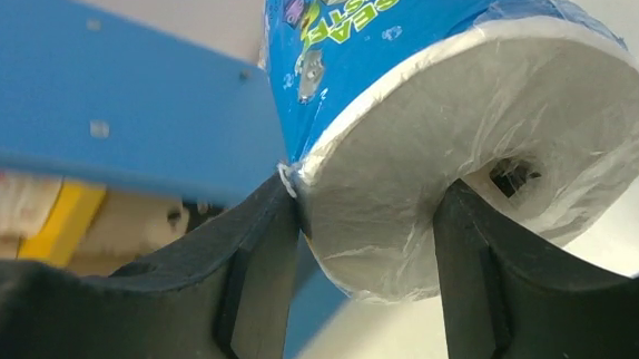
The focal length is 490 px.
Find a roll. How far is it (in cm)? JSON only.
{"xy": [450, 75], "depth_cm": 11.1}
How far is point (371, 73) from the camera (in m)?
0.11
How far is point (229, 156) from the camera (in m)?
0.34
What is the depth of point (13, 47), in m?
0.28
